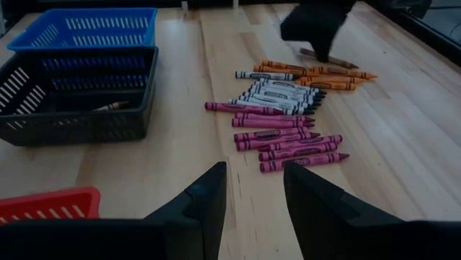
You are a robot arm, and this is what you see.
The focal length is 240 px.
The lateral move that lines the hand up with the black basket at (72, 94) is 21 cm left.
The gap from the gripper tips to the crayons at (281, 115) is around 16 cm.
Looking down the gripper's axis, the fingertips are behind the black basket at (72, 94) by 19 cm.
